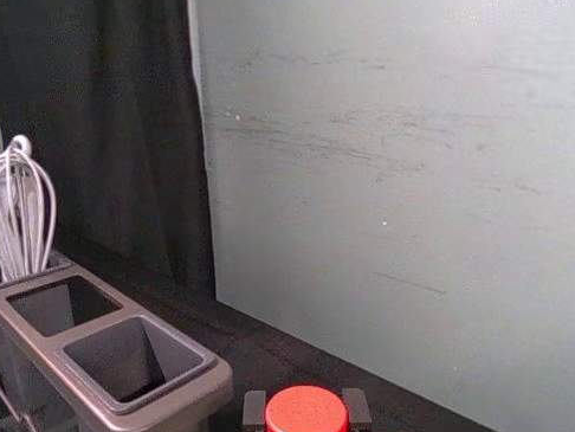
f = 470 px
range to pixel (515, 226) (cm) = 62
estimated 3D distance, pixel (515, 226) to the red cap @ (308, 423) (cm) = 57
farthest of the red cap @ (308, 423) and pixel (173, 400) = pixel (173, 400)
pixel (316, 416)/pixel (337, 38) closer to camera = pixel (316, 416)
